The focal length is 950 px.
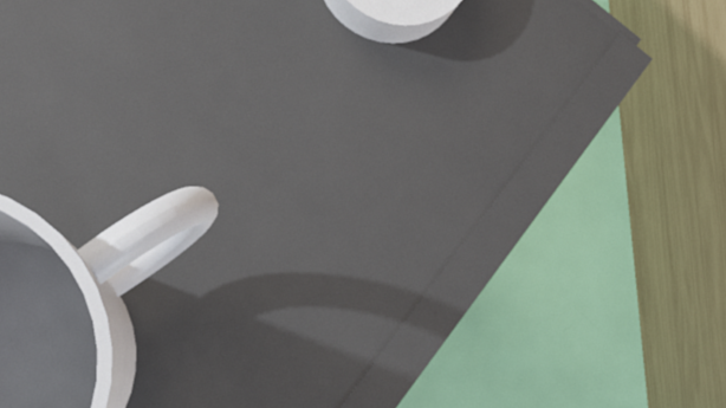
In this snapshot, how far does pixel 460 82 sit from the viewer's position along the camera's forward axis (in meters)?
0.337

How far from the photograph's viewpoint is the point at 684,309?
0.644 meters

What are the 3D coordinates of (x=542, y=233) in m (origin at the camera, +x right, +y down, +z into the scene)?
(0.131, 0.022, 0.702)

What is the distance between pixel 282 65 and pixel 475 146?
7.3 centimetres

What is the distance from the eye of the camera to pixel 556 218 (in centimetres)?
70.6

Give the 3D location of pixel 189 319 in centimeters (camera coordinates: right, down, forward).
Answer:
(-5.6, 3.8, 30.8)

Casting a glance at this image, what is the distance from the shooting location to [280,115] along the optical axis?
323 millimetres

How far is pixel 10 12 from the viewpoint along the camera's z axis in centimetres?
31.1

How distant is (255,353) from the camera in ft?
1.017

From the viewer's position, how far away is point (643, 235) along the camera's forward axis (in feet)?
2.282

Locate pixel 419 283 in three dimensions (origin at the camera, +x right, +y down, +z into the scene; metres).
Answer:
(0.019, 0.027, 0.323)

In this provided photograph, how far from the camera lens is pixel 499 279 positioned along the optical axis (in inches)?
27.22

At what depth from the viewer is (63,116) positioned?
0.310 m
